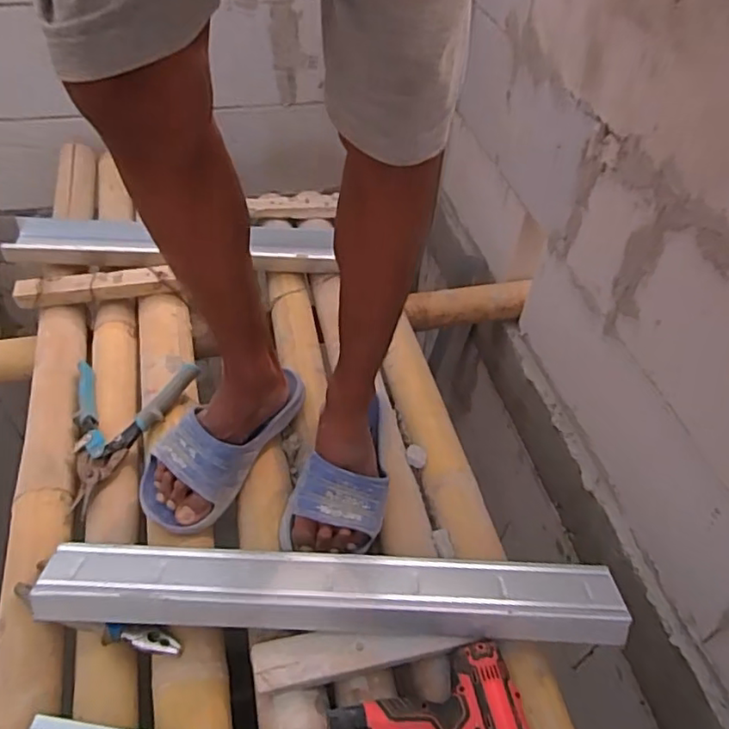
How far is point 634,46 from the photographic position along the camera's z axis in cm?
74.7

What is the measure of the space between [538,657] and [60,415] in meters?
0.665

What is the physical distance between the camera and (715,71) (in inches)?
24.65

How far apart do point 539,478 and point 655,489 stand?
27.5 centimetres

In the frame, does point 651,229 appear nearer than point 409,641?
No

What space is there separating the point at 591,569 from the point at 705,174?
1.421ft

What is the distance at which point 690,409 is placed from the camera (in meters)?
0.706

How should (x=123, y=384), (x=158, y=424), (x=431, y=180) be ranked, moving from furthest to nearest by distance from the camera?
(x=123, y=384), (x=158, y=424), (x=431, y=180)

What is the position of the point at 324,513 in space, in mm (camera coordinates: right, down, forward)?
(-46, 172, 685)

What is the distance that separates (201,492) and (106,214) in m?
0.692

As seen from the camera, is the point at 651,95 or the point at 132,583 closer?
the point at 132,583

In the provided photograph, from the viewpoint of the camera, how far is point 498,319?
3.648ft

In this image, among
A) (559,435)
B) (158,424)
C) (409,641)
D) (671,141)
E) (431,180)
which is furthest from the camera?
(559,435)

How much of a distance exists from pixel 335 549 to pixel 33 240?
722 mm

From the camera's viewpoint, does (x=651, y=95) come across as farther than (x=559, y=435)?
No

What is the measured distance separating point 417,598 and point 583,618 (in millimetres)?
164

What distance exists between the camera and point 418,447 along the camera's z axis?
801mm

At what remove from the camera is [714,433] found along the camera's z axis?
0.681 meters

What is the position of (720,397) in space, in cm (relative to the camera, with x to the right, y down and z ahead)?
(38.2, 3.7, 66.1)

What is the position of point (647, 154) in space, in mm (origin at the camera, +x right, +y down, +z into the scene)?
(334, -247, 745)

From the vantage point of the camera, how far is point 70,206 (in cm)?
112.7

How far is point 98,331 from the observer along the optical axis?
2.970ft

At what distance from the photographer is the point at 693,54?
659 mm
